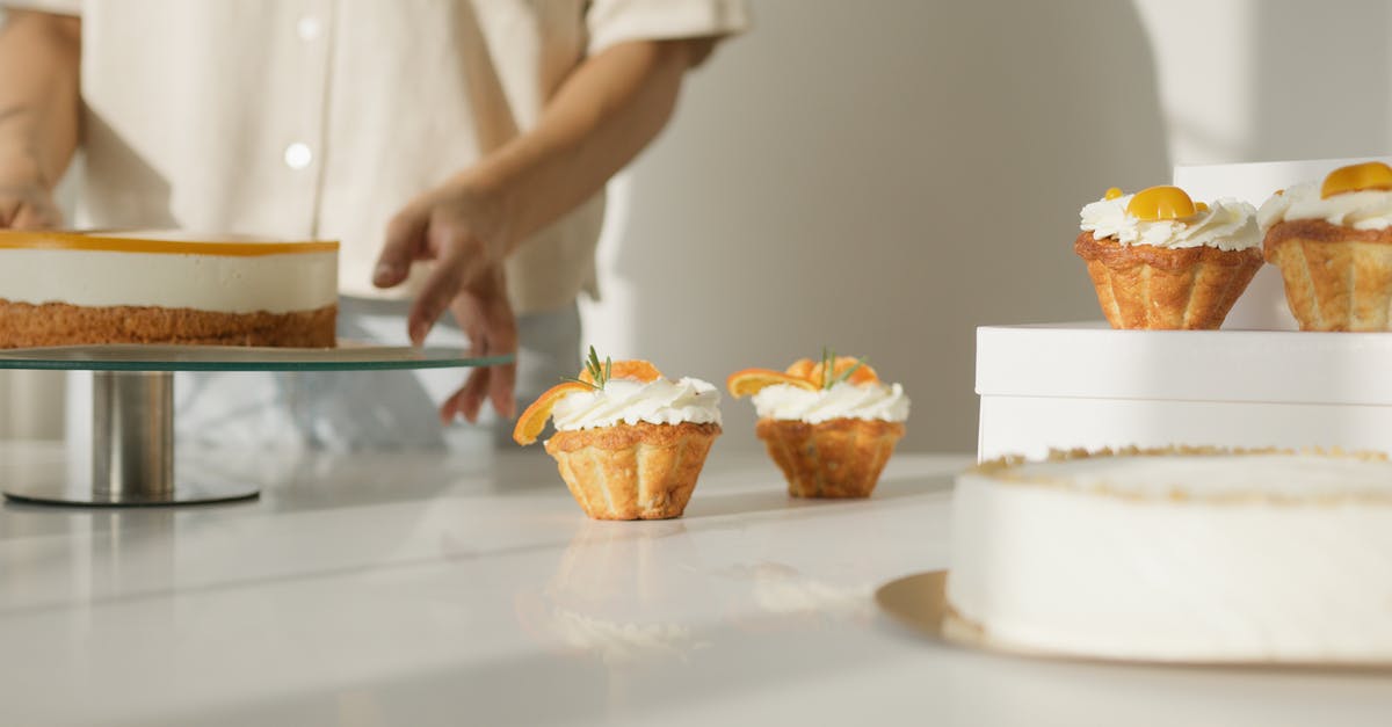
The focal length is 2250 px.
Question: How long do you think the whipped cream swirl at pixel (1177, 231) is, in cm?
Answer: 7.4 centimeters

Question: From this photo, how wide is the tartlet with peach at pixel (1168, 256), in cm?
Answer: 8.0 centimeters

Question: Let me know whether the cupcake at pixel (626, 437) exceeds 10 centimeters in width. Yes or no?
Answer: no

